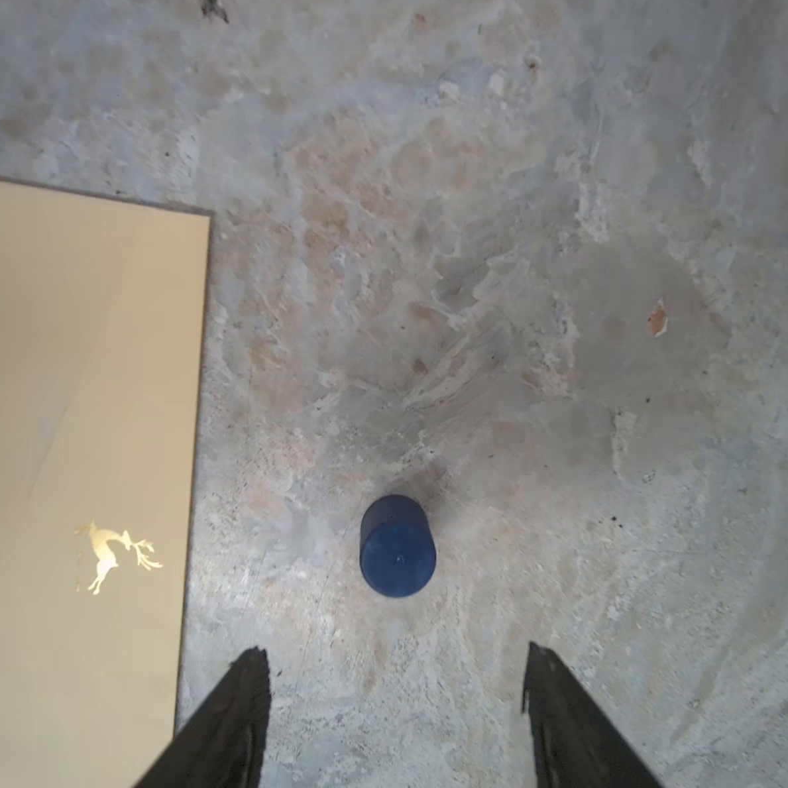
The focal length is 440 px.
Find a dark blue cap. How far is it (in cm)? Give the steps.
Location: (399, 549)
Edges: (360, 546), (434, 546)
Size in pixels = 434 - 360 = 74 px
Physical size ~ 2.4 cm
Depth = focal length * physical size / size in pixels = 440 * 2.4 / 74 = 14.3 cm
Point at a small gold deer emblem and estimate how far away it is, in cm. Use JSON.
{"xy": [98, 535], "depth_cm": 15.9}
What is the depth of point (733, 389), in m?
0.17
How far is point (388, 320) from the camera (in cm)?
15.5
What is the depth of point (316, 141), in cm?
14.6
